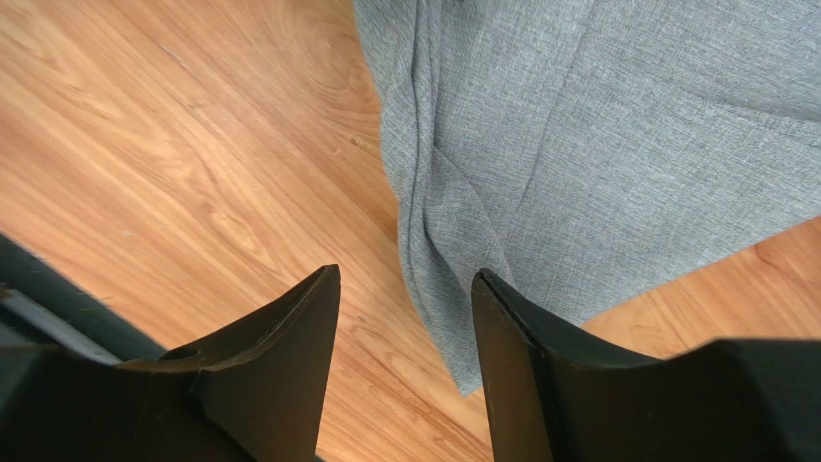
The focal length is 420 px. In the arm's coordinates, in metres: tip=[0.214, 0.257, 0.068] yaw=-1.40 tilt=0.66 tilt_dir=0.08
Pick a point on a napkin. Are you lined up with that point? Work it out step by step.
Napkin: at (597, 144)
Going straight down, the gripper lands at: (398, 248)
Offset right in the image ≈ 0.096 m
Offset up in the image ≈ 0.045 m
Image right, in the arm's axes = (cos(yaw), sin(yaw)) = (cos(-1.40), sin(-1.40)) = (0.170, -0.985)
Image up, in the arm's axes = (-sin(yaw), cos(yaw)) = (0.985, 0.170)
Move = offset right × image right + offset up × image up = 0.096 × (0.170, -0.985) + 0.045 × (0.985, 0.170) = (0.061, -0.087) m
Target = tip + move = (0.214, 0.257) + (0.061, -0.087) = (0.275, 0.170) m
Distance to move = √(0.061² + (-0.087)²) = 0.106 m
Lined up (within 0.02 m)? 0.106 ≥ 0.02, so no
